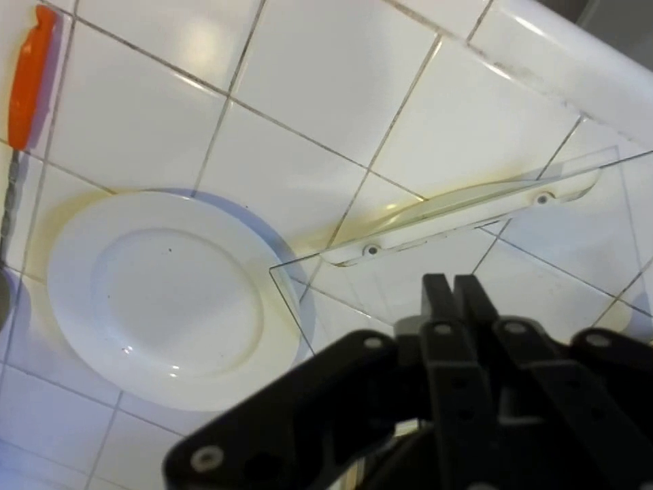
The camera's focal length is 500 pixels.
Could you tell me how far apart the spot at <43, 375> and the spot at <246, 152> really are in millimetres? Tell me briefly. -> I'd say 316 mm.
Say whether the spot at <43, 375> sits closer to the lens than the spot at <465, 183> does. -> no
Find which of the spot at <573, 82> and the spot at <492, 441> lies farther from the camera. Tell me briefly. -> The spot at <573, 82> is further.
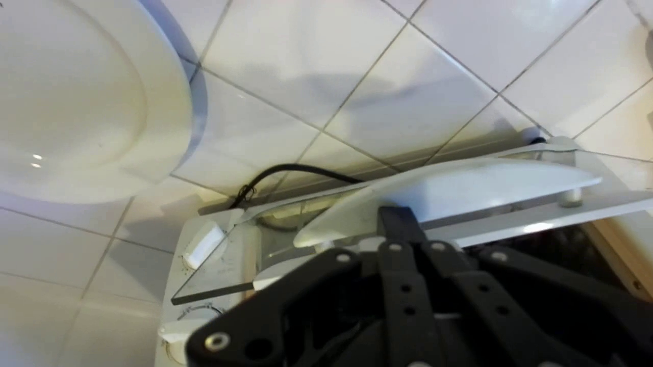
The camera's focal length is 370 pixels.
Could you tell me how far apart the spot at <146, 105> and the spot at <459, 265> really are in millimetres? Tell me briefly. -> I'd say 251 mm.
Say whether the spot at <38, 211> sits closer to the lens than the spot at <459, 265> does. -> no
Find which of the spot at <104, 263> and the spot at <146, 105> lies farther from the camera. Tell me briefly. -> The spot at <104, 263> is further.
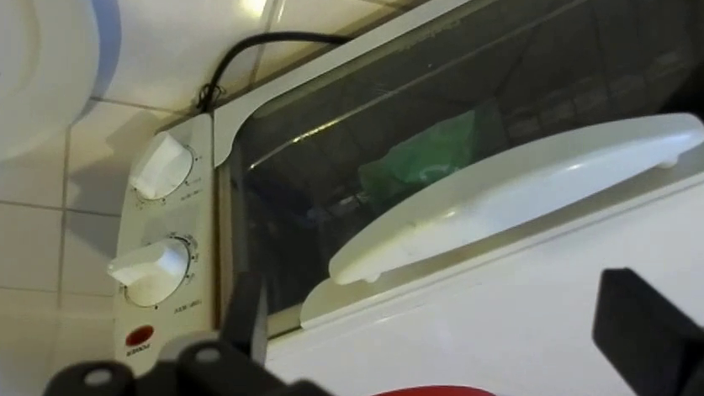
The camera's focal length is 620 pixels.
Could you tell me how far apart the spot at <613, 353> and the spot at <405, 253> really are in millimetres? Tell me briefly. -> I'd say 98 mm.
Say whether the spot at <405, 253> sits closer to the lens than the spot at <633, 314> does. -> no
Find which of the spot at <613, 353> and the spot at <633, 126> lies farther from the camera. Tell me briefly. -> The spot at <633, 126> is further.
